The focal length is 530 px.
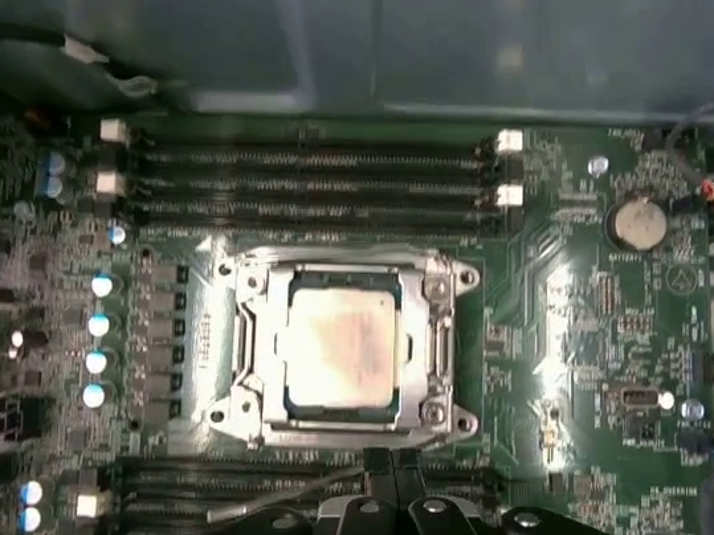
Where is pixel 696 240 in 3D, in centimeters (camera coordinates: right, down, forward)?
(13.4, -1.1, 20.5)

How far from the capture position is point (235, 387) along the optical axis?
0.640 feet

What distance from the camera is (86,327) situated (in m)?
0.203

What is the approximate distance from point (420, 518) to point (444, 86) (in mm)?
141

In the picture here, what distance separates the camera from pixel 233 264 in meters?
0.204

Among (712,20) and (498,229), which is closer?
(712,20)

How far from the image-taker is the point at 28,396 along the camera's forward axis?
19.9cm

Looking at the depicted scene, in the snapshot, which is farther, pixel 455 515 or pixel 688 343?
pixel 688 343

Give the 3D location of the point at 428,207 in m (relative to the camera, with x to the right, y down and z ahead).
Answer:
(0.028, -0.023, 0.205)

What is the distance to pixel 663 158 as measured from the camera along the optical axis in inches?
8.19

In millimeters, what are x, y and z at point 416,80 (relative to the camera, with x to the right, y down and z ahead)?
(21, -65, 181)

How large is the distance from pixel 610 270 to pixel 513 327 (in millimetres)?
45

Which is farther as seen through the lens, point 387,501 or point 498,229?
point 498,229

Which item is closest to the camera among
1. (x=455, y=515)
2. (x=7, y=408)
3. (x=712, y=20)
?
(x=455, y=515)

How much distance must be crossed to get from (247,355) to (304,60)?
0.106m

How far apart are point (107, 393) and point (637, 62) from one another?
0.215 metres

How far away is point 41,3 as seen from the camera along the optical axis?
14.7 centimetres

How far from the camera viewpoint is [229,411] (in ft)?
0.647

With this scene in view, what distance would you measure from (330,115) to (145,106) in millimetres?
73

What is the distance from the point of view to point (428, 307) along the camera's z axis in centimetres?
19.6

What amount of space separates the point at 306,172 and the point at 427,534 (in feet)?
0.467

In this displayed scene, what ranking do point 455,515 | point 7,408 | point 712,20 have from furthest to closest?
point 7,408 → point 712,20 → point 455,515

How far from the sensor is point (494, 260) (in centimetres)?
20.5
